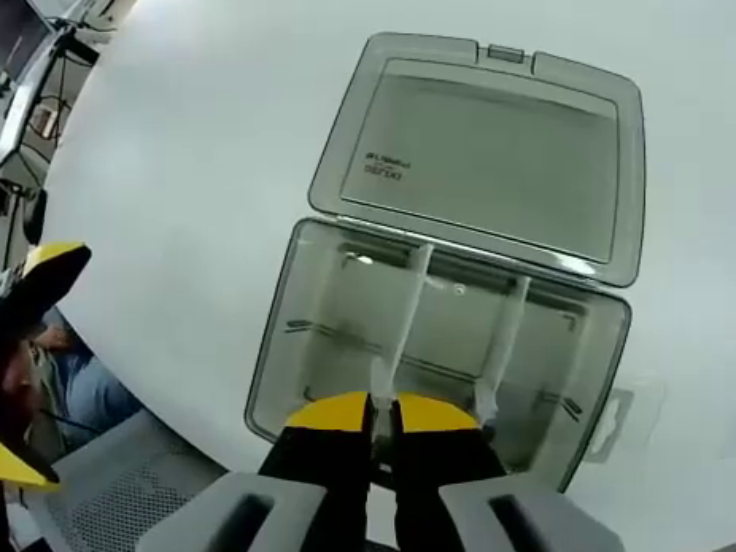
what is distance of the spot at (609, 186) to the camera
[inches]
About 5.1 in.
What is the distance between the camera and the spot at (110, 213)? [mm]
Somewhere near 285 mm.
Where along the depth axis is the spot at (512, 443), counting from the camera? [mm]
I'd estimate 162 mm.
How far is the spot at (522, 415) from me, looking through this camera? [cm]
About 16.3 cm from the camera.
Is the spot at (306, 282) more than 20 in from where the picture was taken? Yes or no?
no
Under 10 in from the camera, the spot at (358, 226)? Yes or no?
yes
